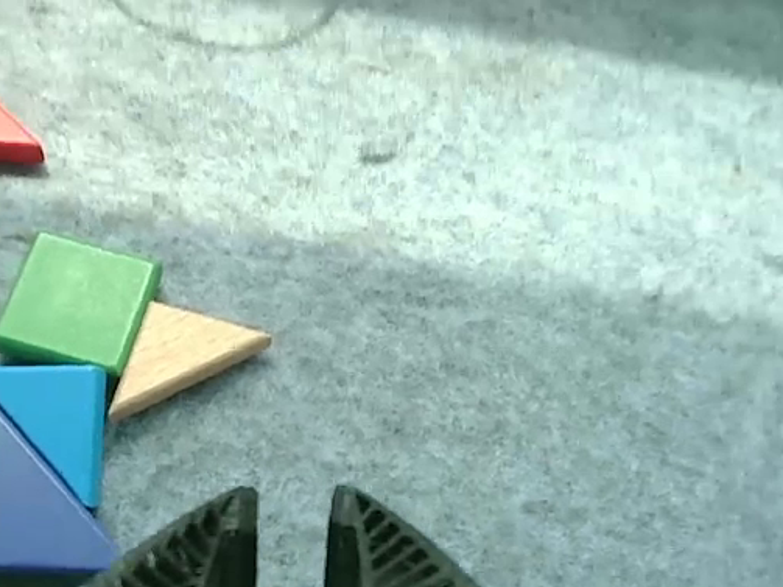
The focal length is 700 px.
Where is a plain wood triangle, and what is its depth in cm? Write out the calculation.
Position in the image: (182, 346)
Edges: (154, 303), (192, 383)
Apparent size = sqrt((192 - 154)^2 + (383 - 303)^2) = 89 px
Physical size ≈ 2.5 cm
Distance from the camera = focal length * physical size / apparent size = 700 * 2.5 / 89 = 19.7 cm
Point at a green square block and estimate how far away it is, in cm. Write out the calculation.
Position in the image: (78, 299)
Edges: (14, 287), (140, 329)
Apparent size = sqrt((140 - 14)^2 + (329 - 287)^2) = 133 px
Physical size ≈ 3.5 cm
Distance from the camera = focal length * physical size / apparent size = 700 * 3.5 / 133 = 18.4 cm
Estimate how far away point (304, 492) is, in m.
0.188
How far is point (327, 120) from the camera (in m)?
0.235
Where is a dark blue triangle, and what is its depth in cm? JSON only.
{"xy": [7, 514], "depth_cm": 16.4}
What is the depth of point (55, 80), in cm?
22.4
